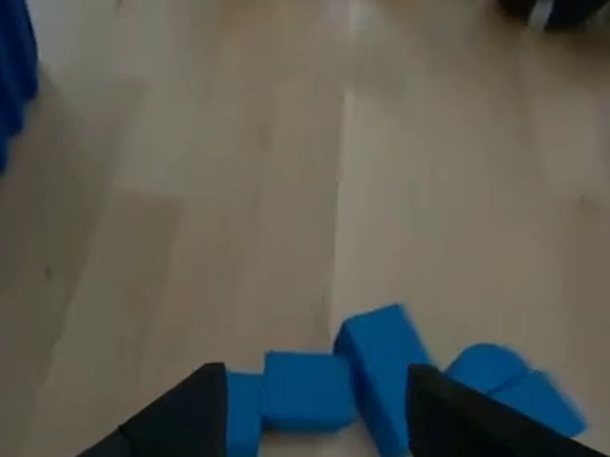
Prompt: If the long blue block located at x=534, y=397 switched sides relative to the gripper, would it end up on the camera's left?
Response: Yes

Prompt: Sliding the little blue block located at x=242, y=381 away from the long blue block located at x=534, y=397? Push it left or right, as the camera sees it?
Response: Left

